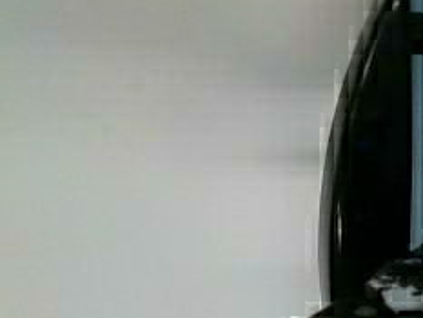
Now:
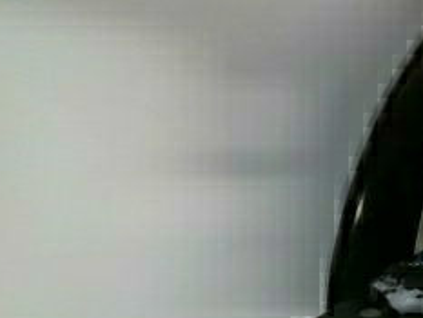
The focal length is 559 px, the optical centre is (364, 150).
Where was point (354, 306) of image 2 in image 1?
on the gripper
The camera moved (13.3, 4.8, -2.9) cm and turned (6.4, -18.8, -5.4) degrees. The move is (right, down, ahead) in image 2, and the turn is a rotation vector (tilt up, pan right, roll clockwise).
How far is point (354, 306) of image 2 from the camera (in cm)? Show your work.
Match in image 1: it moves with the camera, so can't triangulate
Depth ~ 10.8 cm
